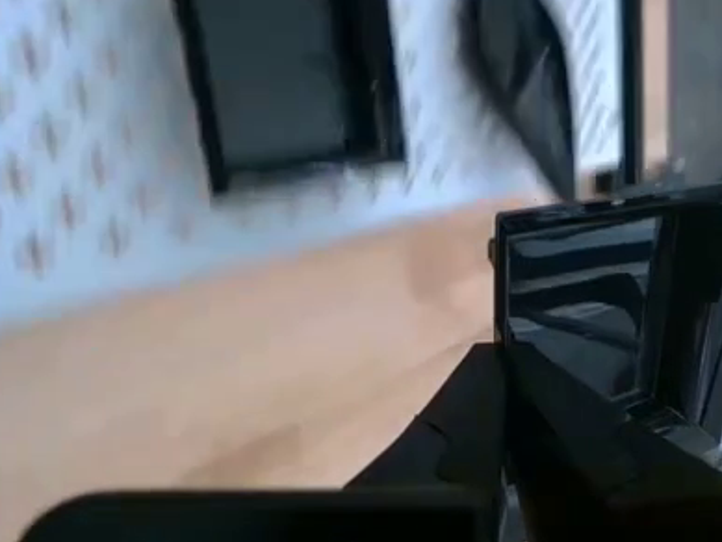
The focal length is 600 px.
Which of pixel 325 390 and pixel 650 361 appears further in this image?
pixel 325 390

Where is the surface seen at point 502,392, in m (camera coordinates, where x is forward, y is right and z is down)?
(0.082, 0.020, 0.017)

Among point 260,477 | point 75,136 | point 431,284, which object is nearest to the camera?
point 75,136

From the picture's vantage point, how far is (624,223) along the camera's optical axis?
10.1 cm

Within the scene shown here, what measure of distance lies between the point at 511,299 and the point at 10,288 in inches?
4.05

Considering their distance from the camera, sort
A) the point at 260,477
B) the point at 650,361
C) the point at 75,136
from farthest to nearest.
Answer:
the point at 260,477 → the point at 75,136 → the point at 650,361

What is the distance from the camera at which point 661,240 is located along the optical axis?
10.5 centimetres

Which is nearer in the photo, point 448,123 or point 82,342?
point 448,123

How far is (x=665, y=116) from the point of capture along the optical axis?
648mm

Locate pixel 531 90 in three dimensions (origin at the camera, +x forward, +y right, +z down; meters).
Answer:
(0.218, 0.064, -0.068)

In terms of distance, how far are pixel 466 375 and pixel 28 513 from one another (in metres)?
0.247

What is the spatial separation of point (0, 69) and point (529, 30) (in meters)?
0.170

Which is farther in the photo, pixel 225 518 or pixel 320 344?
pixel 320 344

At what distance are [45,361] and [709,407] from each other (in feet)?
0.815

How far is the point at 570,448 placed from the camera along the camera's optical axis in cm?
6.5

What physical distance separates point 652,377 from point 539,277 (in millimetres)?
37

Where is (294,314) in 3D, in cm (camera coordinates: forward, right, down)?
(34.4, -3.6, 2.4)

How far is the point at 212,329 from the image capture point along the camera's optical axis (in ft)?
1.020

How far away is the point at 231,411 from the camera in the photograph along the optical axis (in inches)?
12.70

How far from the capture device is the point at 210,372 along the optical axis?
31.2cm

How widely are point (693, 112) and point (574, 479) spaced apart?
312.0 cm

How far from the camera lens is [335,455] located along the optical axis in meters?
0.373

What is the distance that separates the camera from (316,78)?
0.164 meters
